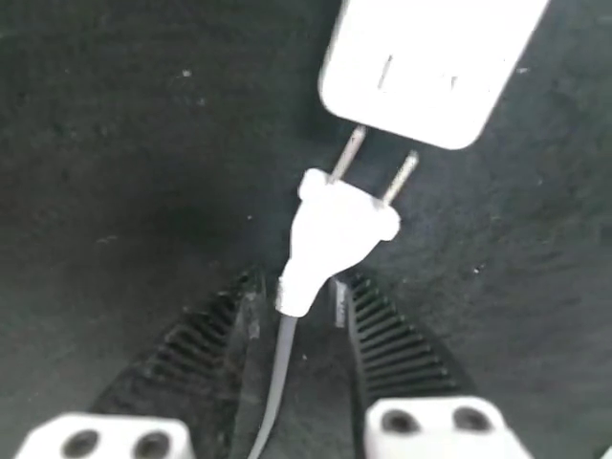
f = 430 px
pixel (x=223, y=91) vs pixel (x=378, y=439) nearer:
Pixel (x=378, y=439).
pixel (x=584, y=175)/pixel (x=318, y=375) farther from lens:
Pixel (x=318, y=375).
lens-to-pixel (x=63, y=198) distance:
0.112 metres.
